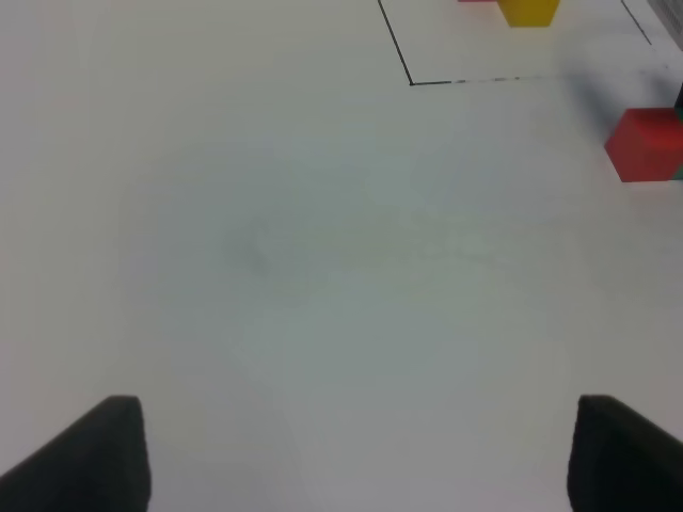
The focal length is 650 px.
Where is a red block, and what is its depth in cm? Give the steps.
Pixel: (644, 148)
Edge pixels: (643, 108), (645, 180)
Apparent size = √((645 - 643)² + (180 - 108)²) = 72 px
Actual size ≈ 5.3 cm
Distance from the camera = focal length · actual size / apparent size = 650 · 5.3 / 72 = 47.8 cm
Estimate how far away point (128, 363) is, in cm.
37.1
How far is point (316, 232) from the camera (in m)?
0.44
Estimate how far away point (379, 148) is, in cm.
48.6
